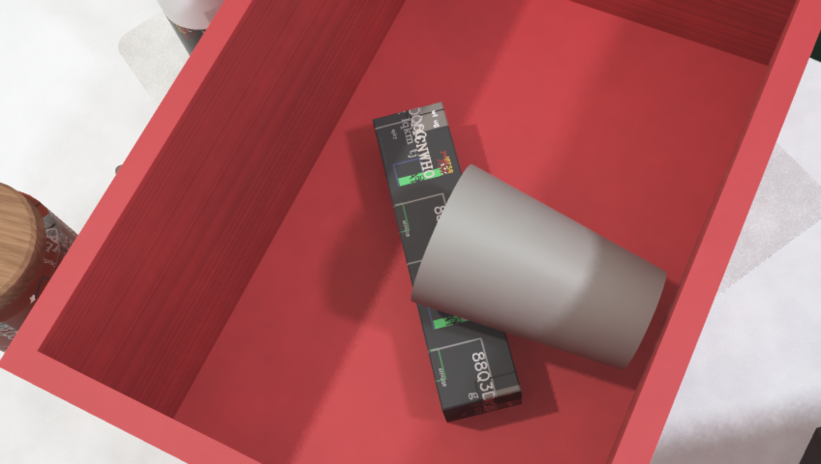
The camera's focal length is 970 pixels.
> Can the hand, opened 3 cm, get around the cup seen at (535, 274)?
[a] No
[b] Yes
a
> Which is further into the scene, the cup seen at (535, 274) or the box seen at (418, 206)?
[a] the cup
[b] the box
b
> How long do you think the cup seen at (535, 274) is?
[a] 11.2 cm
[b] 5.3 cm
a
